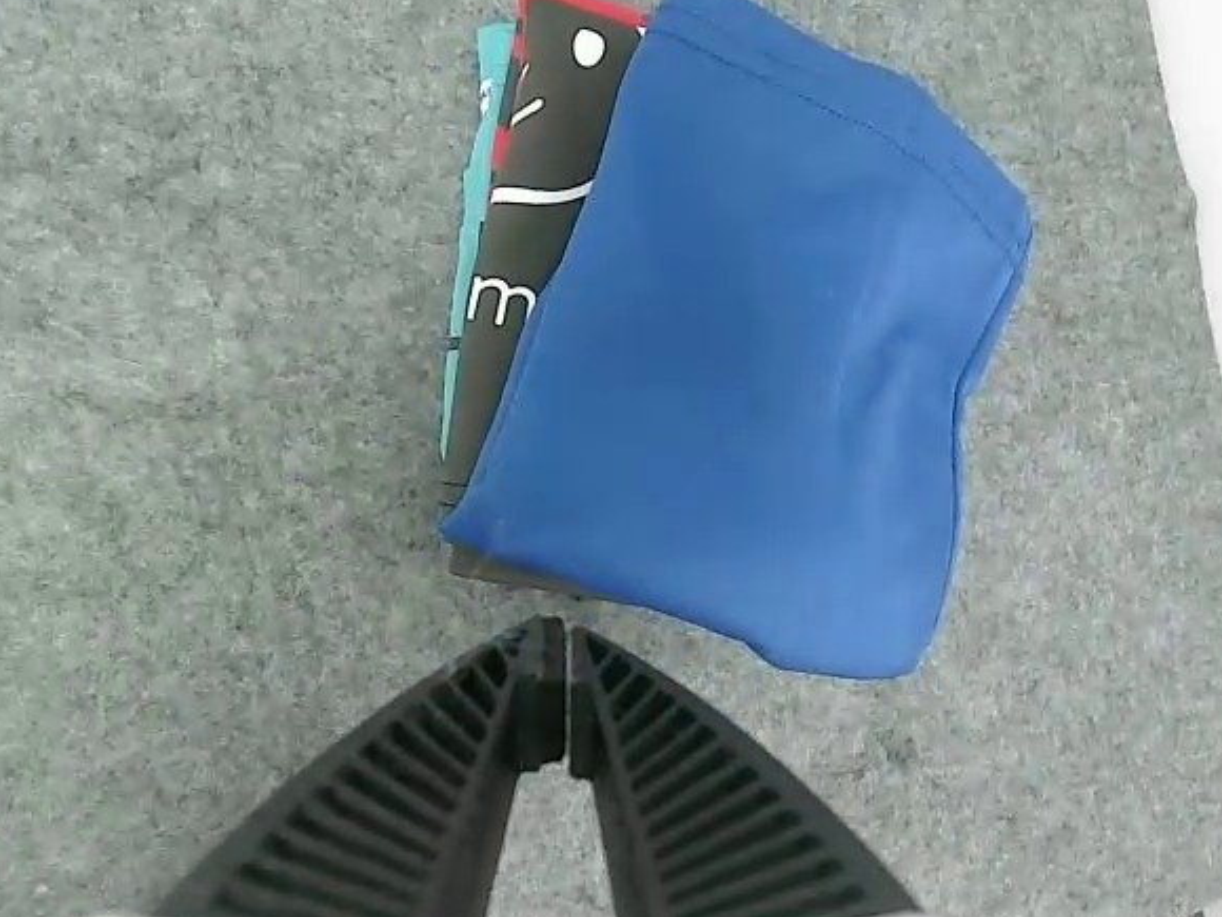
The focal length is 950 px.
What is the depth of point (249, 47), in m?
0.30
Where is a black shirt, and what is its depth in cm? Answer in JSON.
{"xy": [548, 157], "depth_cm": 27.8}
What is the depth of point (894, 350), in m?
0.28
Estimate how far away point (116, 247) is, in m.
0.29
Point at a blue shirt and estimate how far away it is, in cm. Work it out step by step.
Position in the image: (761, 342)
Edges: (674, 614), (894, 73)
Span in pixels = sqrt((894 - 674)^2 + (614 - 73)^2) = 584 px
Physical span ≈ 16.5 cm
Depth = focal length * physical span / span in pixels = 950 * 16.5 / 584 = 26.8 cm
